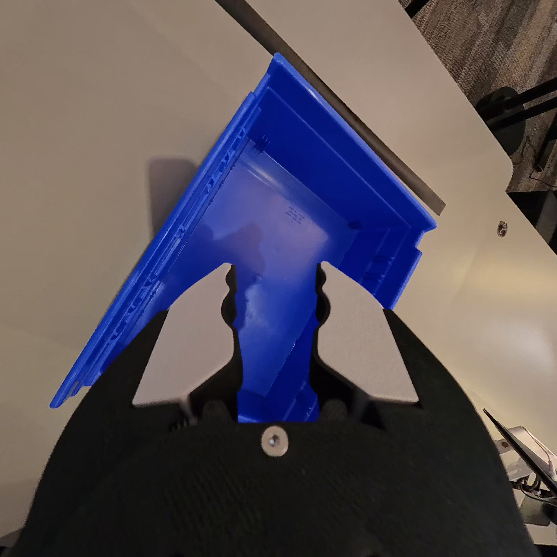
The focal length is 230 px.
When the point at (444, 213) and the pale grey table at (105, 90) are compared by distance to the camera, the closer is the pale grey table at (105, 90).
Depth comparison of the point at (49, 256) and the point at (189, 386): the farther is the point at (49, 256).
Taking the point at (25, 376) as the reference, the point at (537, 156) is farther away by 1.41 m.
Of the pair the point at (104, 235) and the point at (332, 201), the one farther out is the point at (332, 201).
A string stretched from the pale grey table at (105, 90) to the point at (332, 201) would measure 0.25 m.
The vector from the point at (189, 386) to the point at (25, 376) has a length of 0.27 m.
The point at (444, 213) and the point at (537, 156) sit about 2.11 m from each other.
